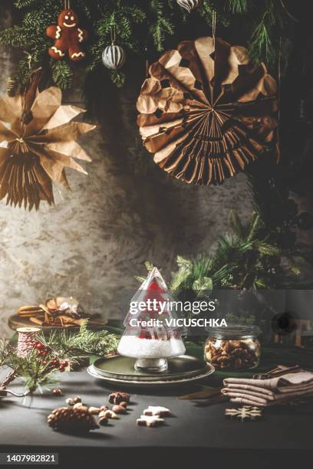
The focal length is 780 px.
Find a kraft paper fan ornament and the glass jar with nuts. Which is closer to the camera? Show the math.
Kraft paper fan ornament: pixel (206, 111), depth ≈ 188.3 cm
Glass jar with nuts: pixel (233, 347), depth ≈ 153.8 cm
Comparison: 153.8 < 188.3
Closer to the camera: glass jar with nuts
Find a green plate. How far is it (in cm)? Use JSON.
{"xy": [135, 376], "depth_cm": 143.1}
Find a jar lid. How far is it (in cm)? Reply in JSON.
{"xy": [234, 331], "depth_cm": 152.3}
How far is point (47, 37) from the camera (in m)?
1.828
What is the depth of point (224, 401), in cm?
138.1
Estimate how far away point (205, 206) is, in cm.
200.9
